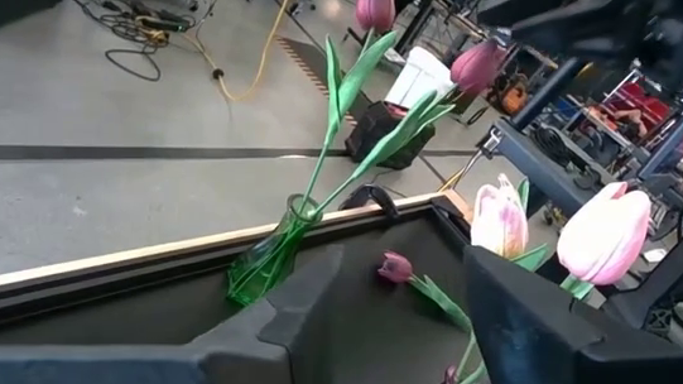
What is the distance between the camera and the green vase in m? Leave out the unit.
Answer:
0.41
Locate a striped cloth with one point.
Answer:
not found
